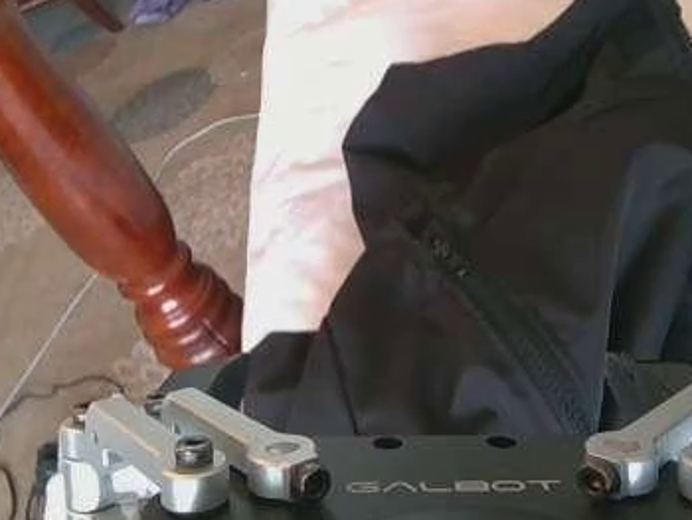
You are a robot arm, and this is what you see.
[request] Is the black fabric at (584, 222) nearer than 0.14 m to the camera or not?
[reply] no
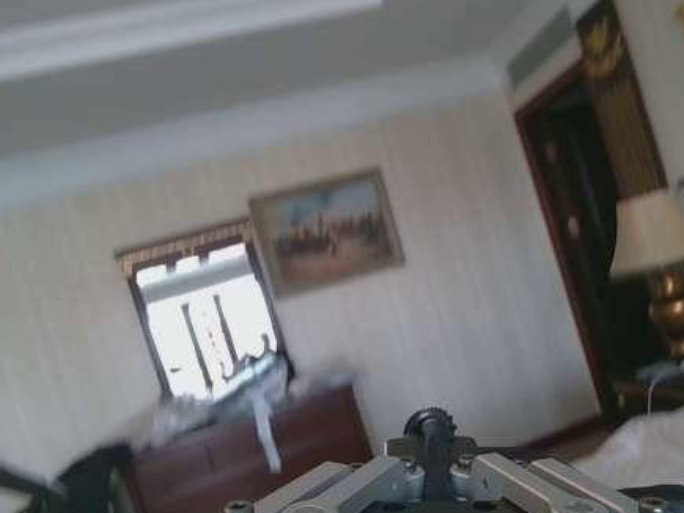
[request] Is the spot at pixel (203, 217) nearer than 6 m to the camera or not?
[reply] yes
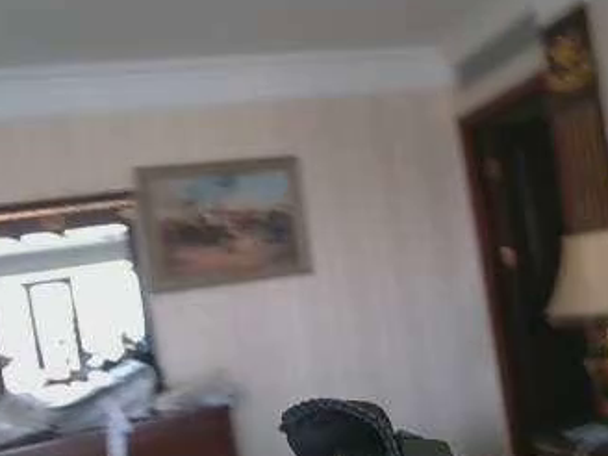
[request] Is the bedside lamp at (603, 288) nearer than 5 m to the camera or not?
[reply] yes
